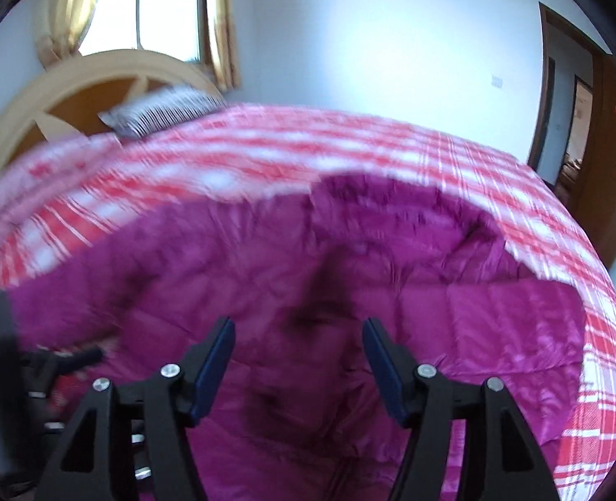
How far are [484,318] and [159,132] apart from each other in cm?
119.0

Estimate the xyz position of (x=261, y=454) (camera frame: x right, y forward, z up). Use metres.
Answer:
(-0.027, 0.117, -0.126)

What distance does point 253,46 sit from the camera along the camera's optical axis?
166.9 cm

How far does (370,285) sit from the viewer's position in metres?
0.236

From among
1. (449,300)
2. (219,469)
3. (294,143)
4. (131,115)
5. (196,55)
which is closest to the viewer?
(219,469)

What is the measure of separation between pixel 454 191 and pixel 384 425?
0.481m

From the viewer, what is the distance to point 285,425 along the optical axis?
13.5 cm

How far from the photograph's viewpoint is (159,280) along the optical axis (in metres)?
0.220

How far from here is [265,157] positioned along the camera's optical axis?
1.824ft

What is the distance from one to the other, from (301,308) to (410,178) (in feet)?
1.336

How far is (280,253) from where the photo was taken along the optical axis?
25.9 centimetres

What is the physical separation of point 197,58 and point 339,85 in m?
1.142

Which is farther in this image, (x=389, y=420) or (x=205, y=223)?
(x=205, y=223)

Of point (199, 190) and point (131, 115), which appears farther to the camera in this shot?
point (131, 115)

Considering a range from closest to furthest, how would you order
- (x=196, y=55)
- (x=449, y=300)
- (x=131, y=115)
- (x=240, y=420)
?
(x=240, y=420), (x=449, y=300), (x=131, y=115), (x=196, y=55)

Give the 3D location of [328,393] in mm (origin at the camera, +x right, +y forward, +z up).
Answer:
(15, 155, -99)

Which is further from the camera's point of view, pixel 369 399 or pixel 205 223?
pixel 205 223

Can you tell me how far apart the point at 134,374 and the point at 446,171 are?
2.333ft

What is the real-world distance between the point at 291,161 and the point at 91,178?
612 millimetres

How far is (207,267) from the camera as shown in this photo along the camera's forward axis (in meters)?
0.235

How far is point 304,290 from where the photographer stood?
0.224 m

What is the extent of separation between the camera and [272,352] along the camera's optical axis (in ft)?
0.576

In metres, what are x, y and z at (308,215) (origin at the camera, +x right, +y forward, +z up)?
(0.001, 0.304, 0.043)
